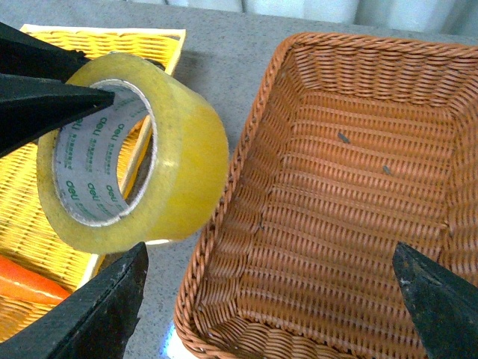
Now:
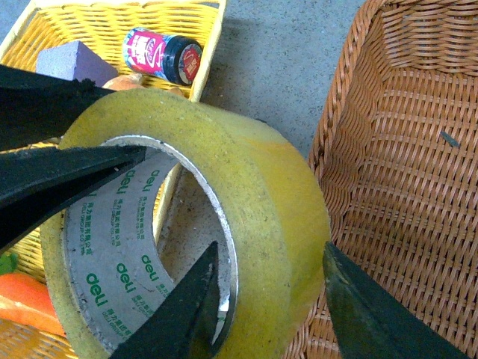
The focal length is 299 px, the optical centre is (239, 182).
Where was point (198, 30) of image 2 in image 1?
[163, 56]
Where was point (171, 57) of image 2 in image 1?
hidden
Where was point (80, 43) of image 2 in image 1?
hidden
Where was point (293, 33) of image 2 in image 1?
[238, 63]
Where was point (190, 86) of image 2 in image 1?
hidden
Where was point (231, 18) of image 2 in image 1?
[191, 50]
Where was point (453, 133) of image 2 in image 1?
[346, 134]
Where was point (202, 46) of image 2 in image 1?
[164, 67]
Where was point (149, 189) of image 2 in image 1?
[115, 139]
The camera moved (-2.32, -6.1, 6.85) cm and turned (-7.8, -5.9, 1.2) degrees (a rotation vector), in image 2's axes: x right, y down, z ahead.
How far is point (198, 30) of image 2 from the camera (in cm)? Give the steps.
Same point in image 1: (163, 56)
Lens distortion: small
Corrected for the turn = (163, 56) rotated by (7.8, 5.9, -1.2) degrees = (188, 10)
Parallax in y = 10 - 30 = -20 px
Pixels from centre = 10 - 182 = -172 px
Depth = (focal length × move down - pixels from centre × move ahead) / parallax = (299 × (-6.1) - (-172) × 6.85) / (-20) = (-1823.9 - (-1178.2)) / (-20) = -645.7 / (-20) = 32.3 cm
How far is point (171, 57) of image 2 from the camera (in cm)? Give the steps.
Same point in image 1: hidden, so can't triangulate
Depth ≈ 29.5 cm
